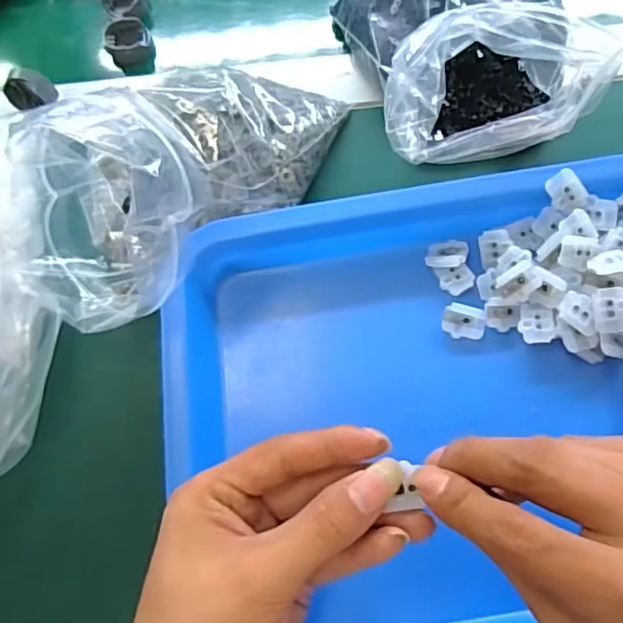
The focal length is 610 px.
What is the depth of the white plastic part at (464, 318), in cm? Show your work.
Endpoints: (441, 322), (486, 321)
Actual span ~ 2.3 cm
Span in pixels = sqrt((486 - 441)**2 + (322 - 321)**2) = 45 px
Distance = focal length * actual span / span in pixels = 610 * 2.3 / 45 = 31.2 cm
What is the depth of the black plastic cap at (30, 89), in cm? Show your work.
Endpoints: (2, 91), (58, 91)
Actual span ~ 3.3 cm
Span in pixels = 58 - 2 = 56 px
Distance = focal length * actual span / span in pixels = 610 * 3.3 / 56 = 35.9 cm
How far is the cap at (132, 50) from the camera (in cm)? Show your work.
Endpoints: (129, 17), (129, 75)
Actual span ~ 3.8 cm
Span in pixels = 75 - 17 = 58 px
Distance = focal length * actual span / span in pixels = 610 * 3.8 / 58 = 40.0 cm
